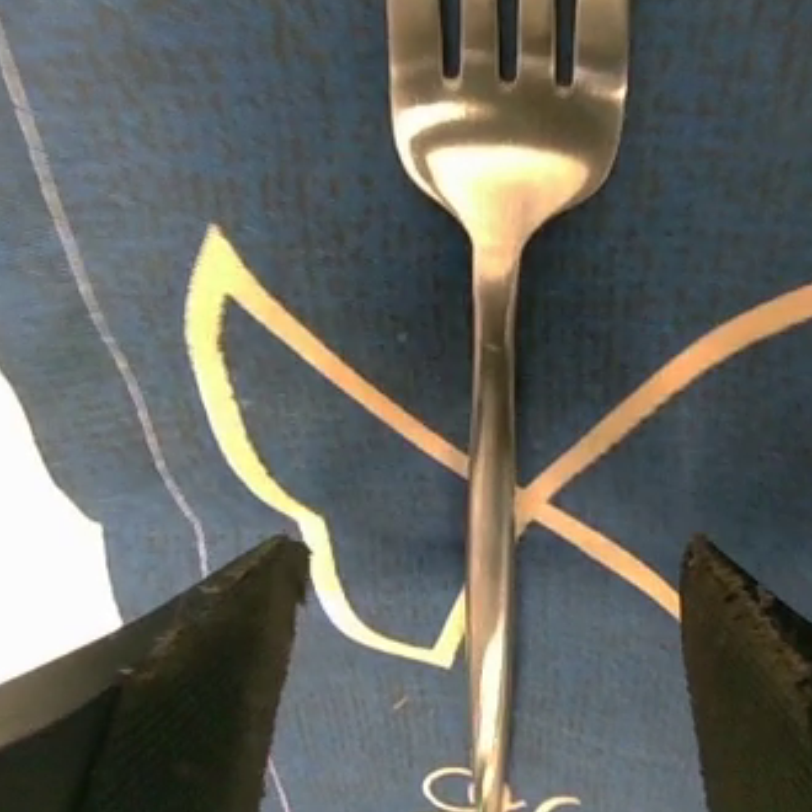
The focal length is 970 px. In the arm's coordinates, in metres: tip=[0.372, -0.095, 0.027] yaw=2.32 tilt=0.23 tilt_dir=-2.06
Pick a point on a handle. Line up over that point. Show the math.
Handle: at (490, 456)
Spot straight below the gripper: (485, 529)
Offset right in the image ≈ 0.002 m
Offset up in the image ≈ 0.016 m
Image right, in the arm's axes = (cos(yaw), sin(yaw)) = (cos(2.32), sin(2.32)) = (-0.681, 0.732)
Image up, in the arm's axes = (-sin(yaw), cos(yaw)) = (-0.732, -0.681)
Move = offset right * image right + offset up * image up = 0.002 * (-0.681, 0.732) + 0.016 * (-0.732, -0.681) = (-0.013, -0.009) m
New position = tip + move = (0.372, -0.095) + (-0.013, -0.009) = (0.359, -0.104) m
Length of the move = sqrt((-0.013)^2 + (-0.009)^2) = 0.016 m
Lined up to begin with (within 0.02 m)? 0.016 < 0.02, so yes
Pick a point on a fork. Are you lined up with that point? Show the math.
Fork: at (508, 151)
Spot straight below the gripper: (485, 529)
Offset right in the image ≈ 0.004 m
Offset up in the image ≈ 0.063 m
Image right, in the arm's axes = (cos(yaw), sin(yaw)) = (cos(2.32), sin(2.32)) = (-0.681, 0.732)
Image up, in the arm's axes = (-sin(yaw), cos(yaw)) = (-0.732, -0.681)
Move = offset right * image right + offset up * image up = 0.004 * (-0.681, 0.732) + 0.063 * (-0.732, -0.681) = (-0.049, -0.040) m
New position = tip + move = (0.372, -0.095) + (-0.049, -0.040) = (0.323, -0.135) m
Length of the move = sqrt((-0.049)^2 + (-0.040)^2) = 0.063 m
Lined up (within 0.02 m)? 0.063 >= 0.02, so no
